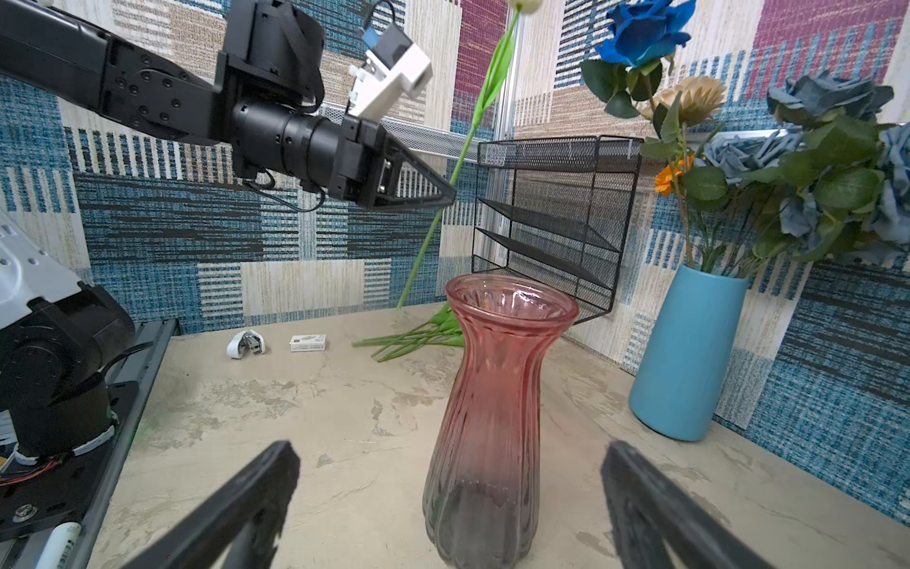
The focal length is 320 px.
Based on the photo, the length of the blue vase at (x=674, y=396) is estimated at 209 mm.
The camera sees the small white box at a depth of 563 mm.
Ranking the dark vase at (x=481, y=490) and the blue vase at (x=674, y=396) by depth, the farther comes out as the blue vase.
